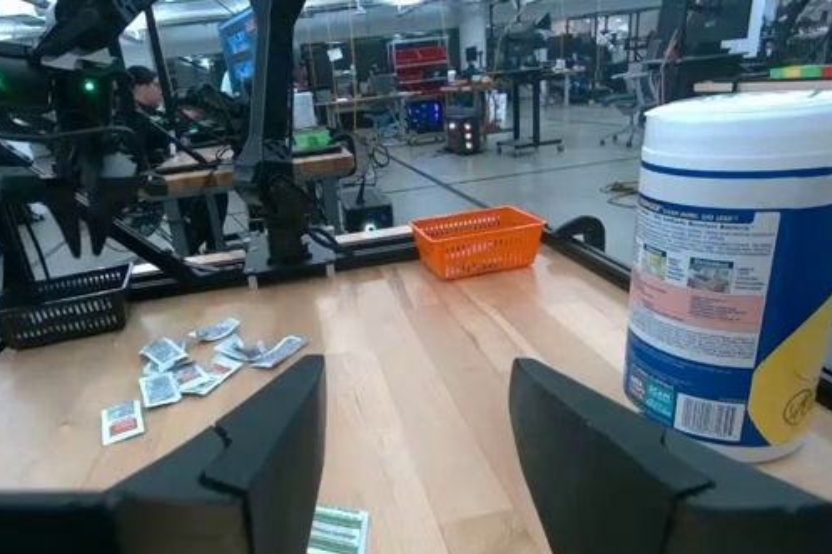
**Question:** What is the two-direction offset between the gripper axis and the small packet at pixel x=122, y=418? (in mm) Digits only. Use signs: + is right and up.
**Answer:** (-216, -196)

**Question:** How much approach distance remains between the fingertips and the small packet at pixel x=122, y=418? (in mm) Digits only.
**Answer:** 297

